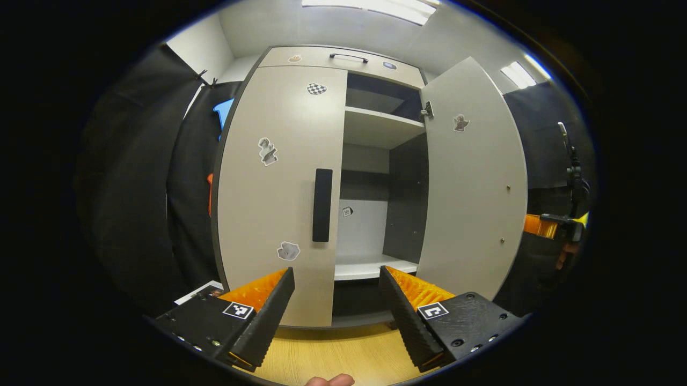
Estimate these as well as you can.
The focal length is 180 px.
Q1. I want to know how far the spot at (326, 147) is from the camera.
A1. 33 centimetres

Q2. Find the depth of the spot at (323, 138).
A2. 32 centimetres

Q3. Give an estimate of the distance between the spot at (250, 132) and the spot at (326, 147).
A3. 16 centimetres

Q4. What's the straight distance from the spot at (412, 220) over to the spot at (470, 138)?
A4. 33 centimetres

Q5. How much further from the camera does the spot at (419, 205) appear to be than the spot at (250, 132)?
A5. 18 centimetres

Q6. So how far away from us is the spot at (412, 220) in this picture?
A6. 50 centimetres

